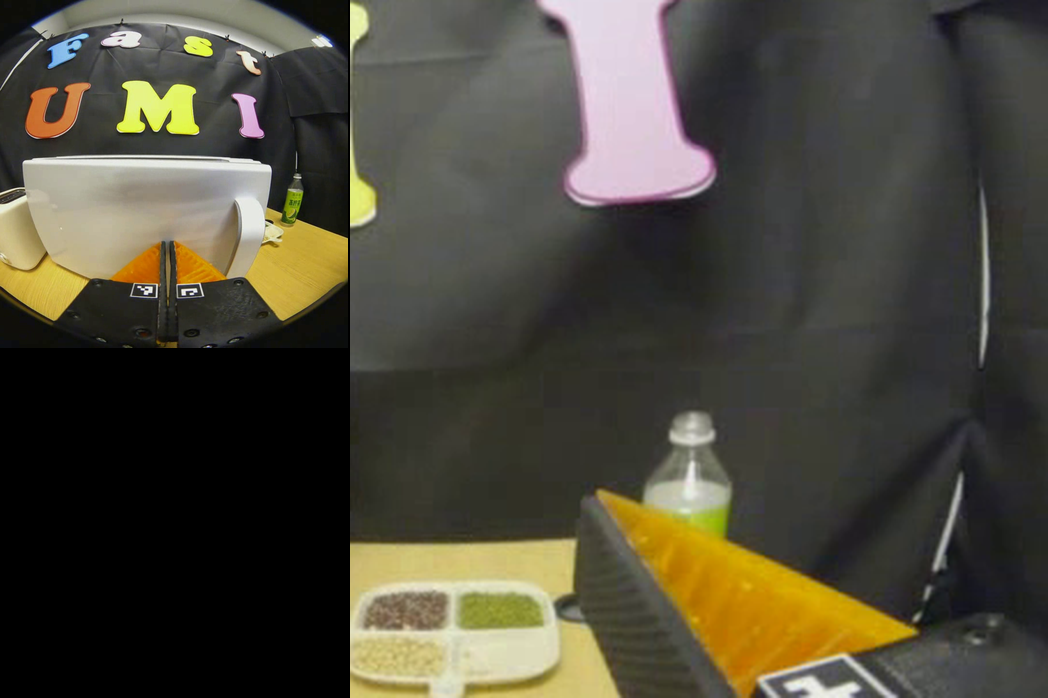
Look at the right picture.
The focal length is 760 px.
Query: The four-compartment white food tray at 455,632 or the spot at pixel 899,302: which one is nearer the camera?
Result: four-compartment white food tray at 455,632
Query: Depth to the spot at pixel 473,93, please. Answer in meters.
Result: 0.682
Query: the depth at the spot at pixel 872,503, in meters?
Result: 0.867
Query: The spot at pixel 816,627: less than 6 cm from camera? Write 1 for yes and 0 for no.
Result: 0
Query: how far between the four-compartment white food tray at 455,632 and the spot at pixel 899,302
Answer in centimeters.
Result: 58.5
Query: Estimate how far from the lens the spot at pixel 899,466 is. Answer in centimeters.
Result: 86.5
